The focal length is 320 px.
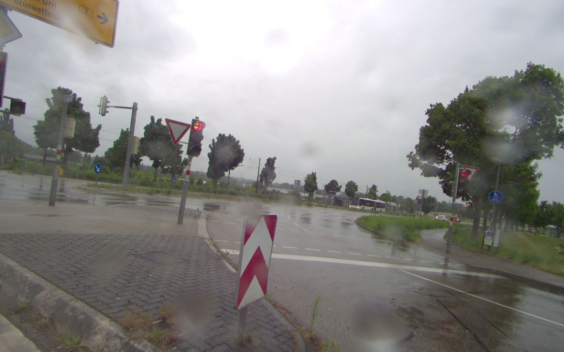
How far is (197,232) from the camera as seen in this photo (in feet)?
30.2

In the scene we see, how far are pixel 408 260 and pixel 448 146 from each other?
11.5m

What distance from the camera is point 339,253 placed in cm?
948

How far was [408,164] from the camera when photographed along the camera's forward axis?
21.1 meters

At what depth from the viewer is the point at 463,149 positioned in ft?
55.5

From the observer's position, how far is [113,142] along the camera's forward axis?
55305mm

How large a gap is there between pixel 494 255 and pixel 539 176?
13.1 m

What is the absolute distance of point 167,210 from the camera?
12.5m

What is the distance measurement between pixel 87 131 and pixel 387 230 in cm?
3673

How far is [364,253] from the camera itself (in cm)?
1024

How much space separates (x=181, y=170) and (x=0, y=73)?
57.4 meters

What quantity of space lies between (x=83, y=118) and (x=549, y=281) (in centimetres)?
4305

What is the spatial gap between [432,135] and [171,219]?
51.4ft

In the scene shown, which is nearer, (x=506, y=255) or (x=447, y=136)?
(x=506, y=255)

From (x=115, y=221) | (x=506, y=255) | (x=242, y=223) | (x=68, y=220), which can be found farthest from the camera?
(x=506, y=255)

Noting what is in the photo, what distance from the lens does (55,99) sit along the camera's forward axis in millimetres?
37208

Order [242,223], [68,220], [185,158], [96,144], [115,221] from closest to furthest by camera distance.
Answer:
[68,220] → [115,221] → [242,223] → [96,144] → [185,158]

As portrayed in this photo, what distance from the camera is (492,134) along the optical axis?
52.8 ft

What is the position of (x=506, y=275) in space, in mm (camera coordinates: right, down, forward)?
(7033, 3015, 10092)

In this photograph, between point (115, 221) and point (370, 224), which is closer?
point (115, 221)

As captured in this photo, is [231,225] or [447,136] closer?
[231,225]

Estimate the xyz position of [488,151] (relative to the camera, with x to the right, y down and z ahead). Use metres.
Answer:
(11.83, -1.33, 18.65)

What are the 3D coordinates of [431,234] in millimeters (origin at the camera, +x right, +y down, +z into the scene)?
(10773, 4111, 23234)
